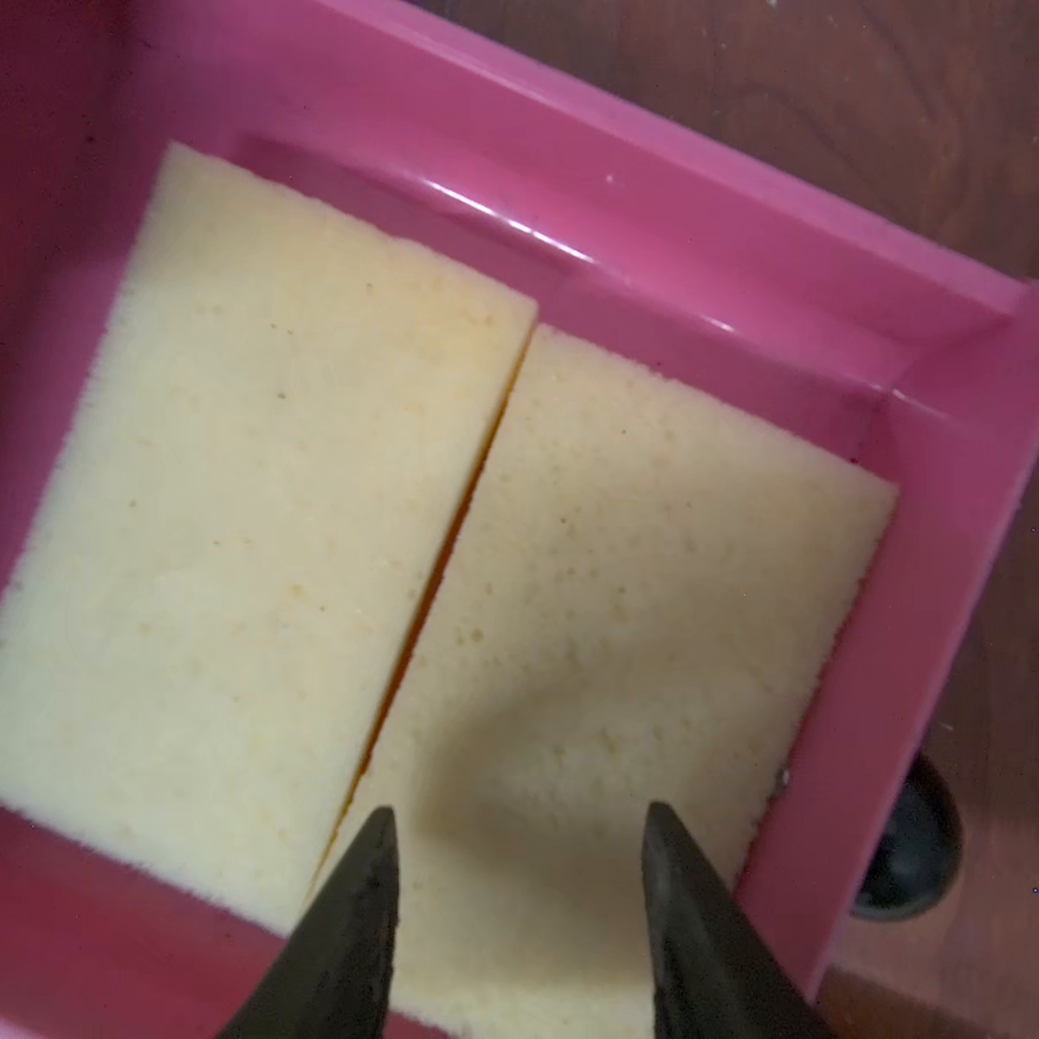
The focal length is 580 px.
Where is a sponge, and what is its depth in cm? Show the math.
Location: (666, 546)
Opposite edges: (416, 644), (770, 793)
Size in pixels = sqrt((770 - 416)^2 + (793 - 644)^2) = 384 px
Real size: about 6.6 cm
Distance = focal length * real size / size in pixels = 580 * 6.6 / 384 = 10.0 cm
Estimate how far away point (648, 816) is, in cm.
9.3
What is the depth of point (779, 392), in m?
0.119
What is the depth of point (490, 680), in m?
0.101
